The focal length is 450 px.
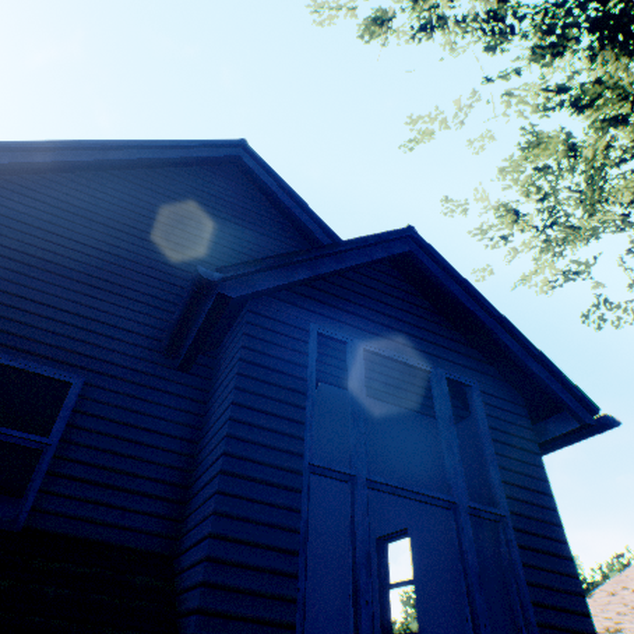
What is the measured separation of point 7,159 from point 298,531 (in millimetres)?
5755

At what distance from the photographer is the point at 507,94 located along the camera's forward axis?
31.6 ft

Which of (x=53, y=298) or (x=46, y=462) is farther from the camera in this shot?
(x=53, y=298)

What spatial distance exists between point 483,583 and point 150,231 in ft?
21.4

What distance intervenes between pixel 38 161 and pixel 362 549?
6145mm

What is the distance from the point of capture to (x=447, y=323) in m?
6.77

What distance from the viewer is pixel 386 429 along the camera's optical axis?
991 cm

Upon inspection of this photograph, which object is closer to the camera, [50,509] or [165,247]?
[50,509]

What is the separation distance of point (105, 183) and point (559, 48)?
317 inches

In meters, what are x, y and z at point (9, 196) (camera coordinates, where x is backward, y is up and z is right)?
(-5.62, 1.65, -4.21)

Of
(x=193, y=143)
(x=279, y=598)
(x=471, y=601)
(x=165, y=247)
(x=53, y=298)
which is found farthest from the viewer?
(x=193, y=143)

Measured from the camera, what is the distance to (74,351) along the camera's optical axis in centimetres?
496

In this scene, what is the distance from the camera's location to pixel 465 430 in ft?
23.3

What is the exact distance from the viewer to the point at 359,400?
5.13 metres

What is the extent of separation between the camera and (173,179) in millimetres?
7378

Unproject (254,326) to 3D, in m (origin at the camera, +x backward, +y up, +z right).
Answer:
(-4.99, -0.09, -0.71)

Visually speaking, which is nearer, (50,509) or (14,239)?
(50,509)

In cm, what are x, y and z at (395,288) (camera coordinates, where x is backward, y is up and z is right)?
(-665, 43, 112)

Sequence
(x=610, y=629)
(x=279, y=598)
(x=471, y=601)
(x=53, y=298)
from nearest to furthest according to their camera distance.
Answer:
(x=279, y=598) → (x=471, y=601) → (x=53, y=298) → (x=610, y=629)

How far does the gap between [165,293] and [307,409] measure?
107 inches

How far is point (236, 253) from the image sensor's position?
7119mm

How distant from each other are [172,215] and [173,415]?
3.34m

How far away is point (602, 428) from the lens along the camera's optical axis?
6137mm
